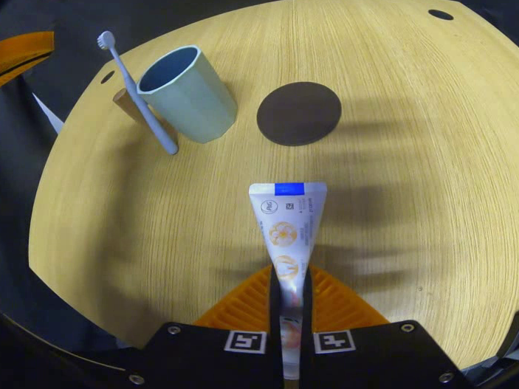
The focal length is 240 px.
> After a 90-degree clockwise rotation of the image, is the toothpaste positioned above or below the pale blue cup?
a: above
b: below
b
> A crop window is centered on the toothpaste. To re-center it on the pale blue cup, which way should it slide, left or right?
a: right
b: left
b
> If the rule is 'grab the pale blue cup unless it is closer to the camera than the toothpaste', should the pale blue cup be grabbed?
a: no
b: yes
b
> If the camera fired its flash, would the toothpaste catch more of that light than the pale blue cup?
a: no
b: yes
b
